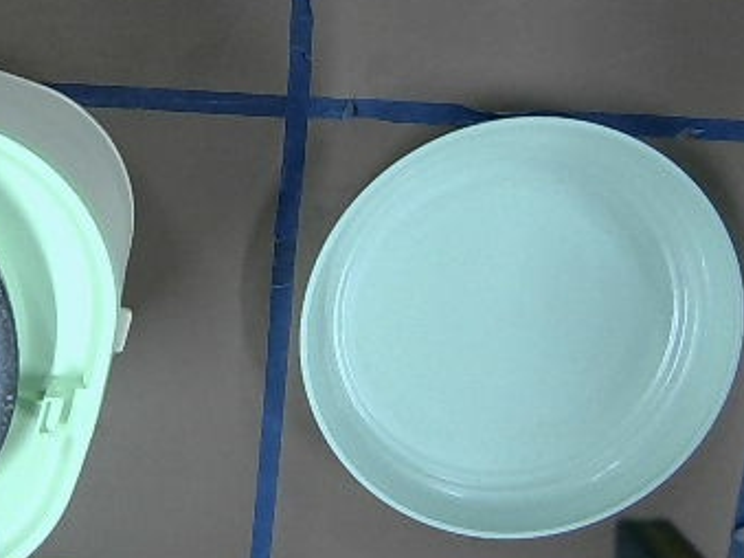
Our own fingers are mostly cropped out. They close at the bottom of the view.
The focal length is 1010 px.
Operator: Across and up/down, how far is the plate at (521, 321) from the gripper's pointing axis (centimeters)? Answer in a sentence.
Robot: To center the plate at (521, 321) on the tool axis, the gripper moves 12.5 centimeters to the right and 3.7 centimeters down.
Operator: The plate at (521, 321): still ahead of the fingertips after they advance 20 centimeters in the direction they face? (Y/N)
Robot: Y.
